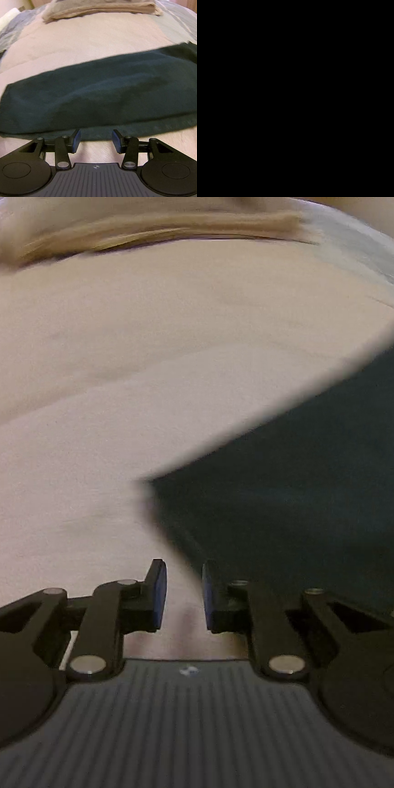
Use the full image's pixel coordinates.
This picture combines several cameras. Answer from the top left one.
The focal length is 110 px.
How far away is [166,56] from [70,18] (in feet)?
1.699

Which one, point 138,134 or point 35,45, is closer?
point 138,134

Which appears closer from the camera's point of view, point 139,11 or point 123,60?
point 123,60

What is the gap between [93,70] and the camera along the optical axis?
0.787ft

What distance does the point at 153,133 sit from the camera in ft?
0.505

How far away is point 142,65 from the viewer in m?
0.225

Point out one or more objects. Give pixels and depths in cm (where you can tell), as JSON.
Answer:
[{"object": "folded beige cloth", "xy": [101, 9], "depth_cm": 48.4}, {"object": "pink bedspread", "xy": [96, 42]}]

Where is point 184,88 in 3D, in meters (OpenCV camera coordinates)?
(0.180, -0.022, 0.186)

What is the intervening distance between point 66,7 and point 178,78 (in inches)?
25.68

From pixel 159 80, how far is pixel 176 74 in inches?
2.23

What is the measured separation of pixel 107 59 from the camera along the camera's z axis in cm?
25.2

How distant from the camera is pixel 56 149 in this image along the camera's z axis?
0.235 ft

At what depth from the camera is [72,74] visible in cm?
24.1

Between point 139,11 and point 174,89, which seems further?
point 139,11

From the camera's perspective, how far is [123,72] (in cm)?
22.5

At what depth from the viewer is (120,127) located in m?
0.175

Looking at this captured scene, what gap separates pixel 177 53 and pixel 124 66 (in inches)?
6.97

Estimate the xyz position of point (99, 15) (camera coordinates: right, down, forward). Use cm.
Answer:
(1.1, -43.6, 47.4)
